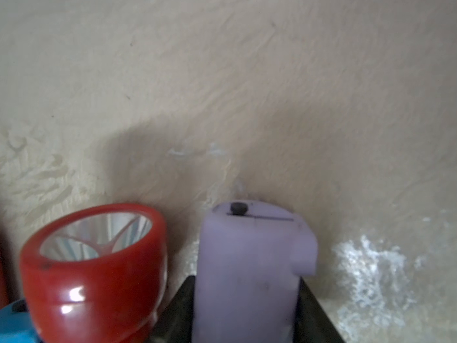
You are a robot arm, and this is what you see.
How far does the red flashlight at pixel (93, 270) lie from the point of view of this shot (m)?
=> ~0.065 meters
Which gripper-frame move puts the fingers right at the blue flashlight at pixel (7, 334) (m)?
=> Left: 0.109 meters / down: 0.021 meters / back: 0.006 meters
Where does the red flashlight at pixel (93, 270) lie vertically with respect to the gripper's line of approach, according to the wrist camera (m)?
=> Up: 0.033 meters
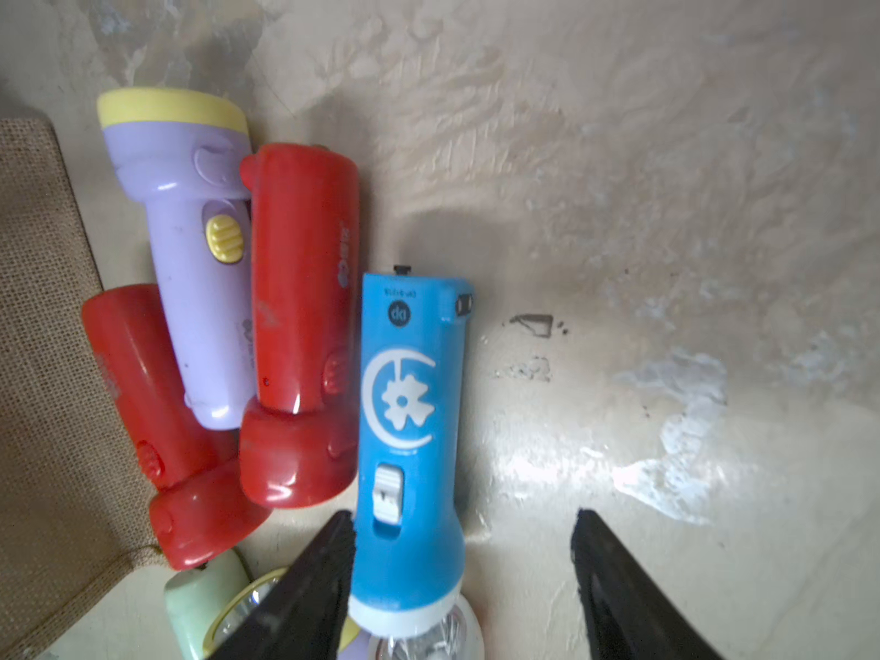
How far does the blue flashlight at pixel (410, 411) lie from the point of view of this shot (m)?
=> ~0.124 meters
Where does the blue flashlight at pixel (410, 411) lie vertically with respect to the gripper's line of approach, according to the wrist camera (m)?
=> Up: 0.009 meters
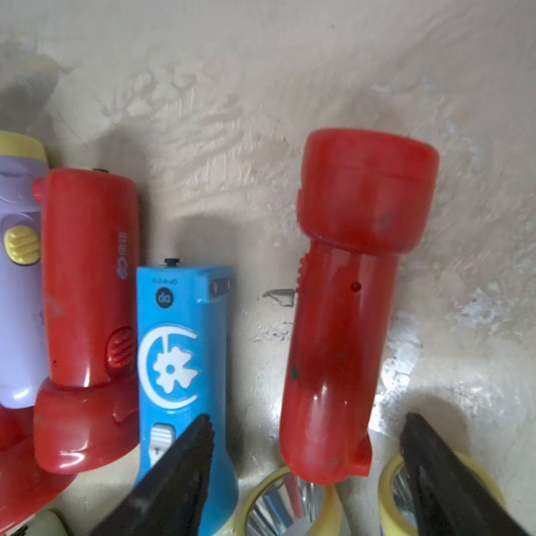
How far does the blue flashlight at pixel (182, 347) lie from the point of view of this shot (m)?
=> ~0.123 meters
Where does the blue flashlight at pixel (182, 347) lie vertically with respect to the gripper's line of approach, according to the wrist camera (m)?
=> Up: 0.005 meters
